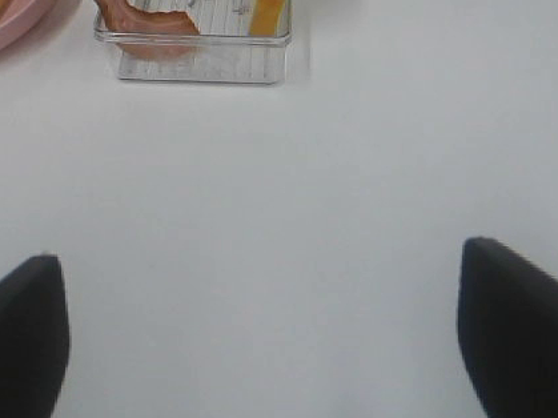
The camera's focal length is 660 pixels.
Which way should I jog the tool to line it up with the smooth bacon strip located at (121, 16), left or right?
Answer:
left
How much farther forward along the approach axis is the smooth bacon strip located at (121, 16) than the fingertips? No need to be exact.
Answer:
35 cm
